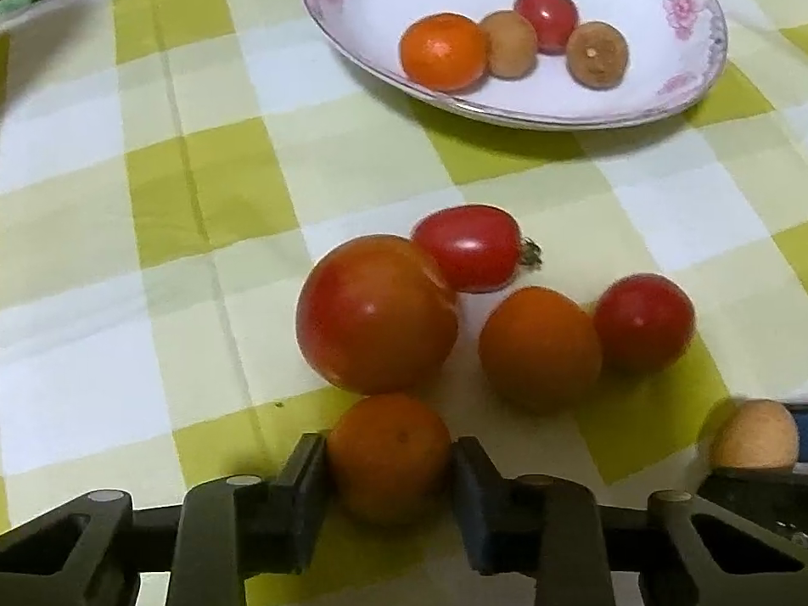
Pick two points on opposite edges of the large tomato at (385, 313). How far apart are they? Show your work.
Real size: about 4.2 cm
Edge pixels: (295, 325), (457, 304)
Size in the image = sqrt((457 - 295)^2 + (325 - 304)^2) = 163 px
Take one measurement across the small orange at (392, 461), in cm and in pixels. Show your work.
Real size: about 3.2 cm
Edge pixels: (380, 394), (404, 525)
Size in the image = sqrt((404 - 380)^2 + (525 - 394)^2) = 133 px
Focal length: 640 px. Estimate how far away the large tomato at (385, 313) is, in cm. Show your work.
Depth = focal length * real size / size in the image = 640 * 4.2 / 163 = 16.5 cm
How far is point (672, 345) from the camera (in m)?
0.171
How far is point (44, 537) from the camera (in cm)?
7.9
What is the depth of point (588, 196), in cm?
22.1
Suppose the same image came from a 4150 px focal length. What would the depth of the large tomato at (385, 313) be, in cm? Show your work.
Depth = focal length * real size / size in the image = 4150 * 4.2 / 163 = 106.9 cm
